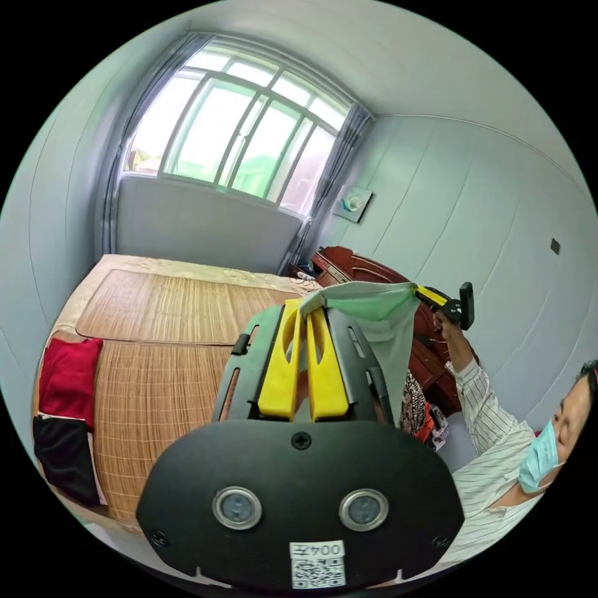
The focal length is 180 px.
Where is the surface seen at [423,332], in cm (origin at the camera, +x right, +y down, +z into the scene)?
(114.8, 26.0, 139.7)

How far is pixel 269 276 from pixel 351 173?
6.941 ft

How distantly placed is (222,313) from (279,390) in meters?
1.260

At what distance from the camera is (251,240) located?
2.432 metres

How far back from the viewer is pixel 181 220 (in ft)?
5.863

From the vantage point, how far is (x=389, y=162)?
171.5cm

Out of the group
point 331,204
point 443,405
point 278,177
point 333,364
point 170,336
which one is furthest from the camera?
point 331,204

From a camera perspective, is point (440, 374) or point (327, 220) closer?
point (440, 374)

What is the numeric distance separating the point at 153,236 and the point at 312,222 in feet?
7.642

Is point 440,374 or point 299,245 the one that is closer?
point 440,374

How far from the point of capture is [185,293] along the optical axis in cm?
116.7

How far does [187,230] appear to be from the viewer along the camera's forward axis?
1.895 metres

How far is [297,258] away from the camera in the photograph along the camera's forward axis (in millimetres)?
2859

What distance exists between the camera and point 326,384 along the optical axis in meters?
0.071

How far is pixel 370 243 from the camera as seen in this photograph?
2.037m

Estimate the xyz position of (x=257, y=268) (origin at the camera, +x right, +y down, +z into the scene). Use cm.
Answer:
(-70.0, -57.3, 273.2)

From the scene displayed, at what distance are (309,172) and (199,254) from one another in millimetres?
2034

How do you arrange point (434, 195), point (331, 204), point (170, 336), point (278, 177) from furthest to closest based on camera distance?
point (331, 204) → point (278, 177) → point (434, 195) → point (170, 336)

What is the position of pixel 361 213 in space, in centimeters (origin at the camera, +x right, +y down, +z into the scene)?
(81.9, -122.8, 212.4)

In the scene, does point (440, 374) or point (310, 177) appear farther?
point (310, 177)

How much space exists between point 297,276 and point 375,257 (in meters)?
1.094

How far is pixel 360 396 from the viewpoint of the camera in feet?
0.211

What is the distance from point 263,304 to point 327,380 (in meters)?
1.498
